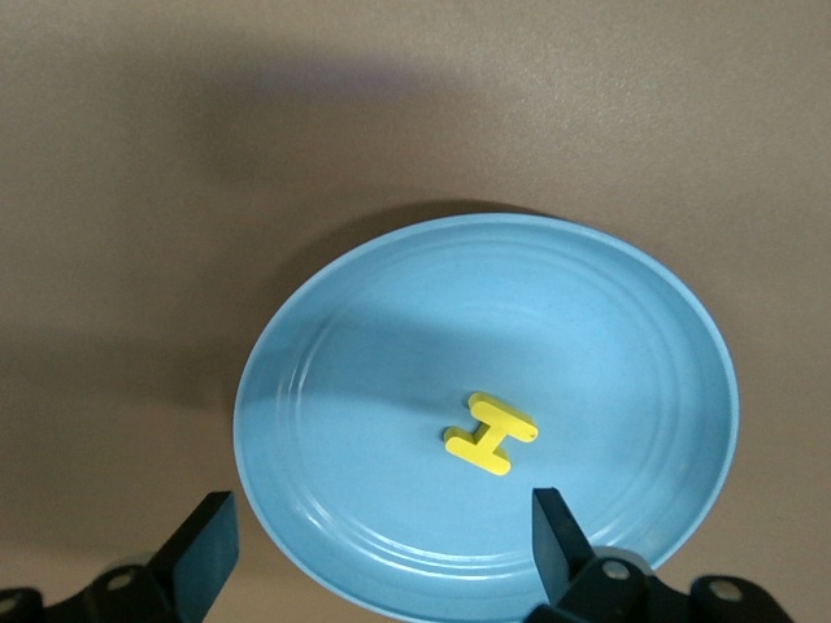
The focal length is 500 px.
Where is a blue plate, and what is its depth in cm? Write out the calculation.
Pixel: (391, 365)
Edge pixels: (252, 507), (713, 324)
Apparent span = √((713 − 252)² + (507 − 324)²) = 496 px
Physical span ≈ 19.1 cm
Depth = focal length × physical span ÷ apparent span = 500 × 19.1 ÷ 496 = 19.3 cm
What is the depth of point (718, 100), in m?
0.171
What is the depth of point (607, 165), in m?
0.179
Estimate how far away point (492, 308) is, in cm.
19.5
